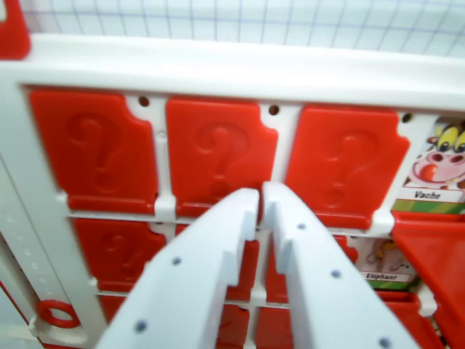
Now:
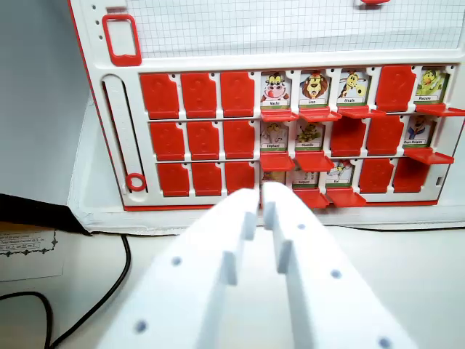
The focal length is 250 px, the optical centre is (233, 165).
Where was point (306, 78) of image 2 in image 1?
out of view
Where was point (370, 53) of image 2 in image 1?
out of view
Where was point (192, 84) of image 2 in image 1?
[202, 137]
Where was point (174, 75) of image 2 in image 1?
[145, 101]
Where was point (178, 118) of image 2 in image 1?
[153, 216]
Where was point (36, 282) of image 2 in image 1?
out of view
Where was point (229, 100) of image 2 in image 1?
[314, 190]
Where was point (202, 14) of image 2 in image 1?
out of view
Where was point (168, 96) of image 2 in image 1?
[127, 160]
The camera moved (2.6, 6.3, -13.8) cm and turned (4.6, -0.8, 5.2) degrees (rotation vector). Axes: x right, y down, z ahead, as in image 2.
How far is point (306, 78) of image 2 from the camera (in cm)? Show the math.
Same point in image 1: out of view, so can't triangulate
Depth by eye ≈ 20.4 cm
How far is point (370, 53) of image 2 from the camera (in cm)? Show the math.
Same point in image 1: out of view, so can't triangulate
Depth by eye ≈ 19.2 cm
